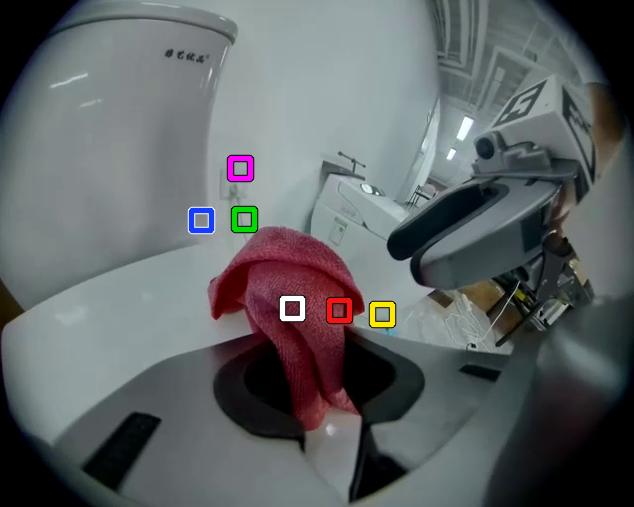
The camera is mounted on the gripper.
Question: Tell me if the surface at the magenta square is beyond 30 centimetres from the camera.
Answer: yes

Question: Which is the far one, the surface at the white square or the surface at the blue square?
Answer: the surface at the blue square

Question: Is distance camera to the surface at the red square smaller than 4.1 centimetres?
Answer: no

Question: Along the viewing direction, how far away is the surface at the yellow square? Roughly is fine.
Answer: 67 centimetres

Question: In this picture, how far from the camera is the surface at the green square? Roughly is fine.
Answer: 48 centimetres

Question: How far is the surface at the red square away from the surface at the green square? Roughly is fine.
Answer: 50 centimetres

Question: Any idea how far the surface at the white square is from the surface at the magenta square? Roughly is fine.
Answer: 46 centimetres

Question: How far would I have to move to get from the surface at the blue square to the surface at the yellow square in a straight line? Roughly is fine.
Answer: 77 centimetres

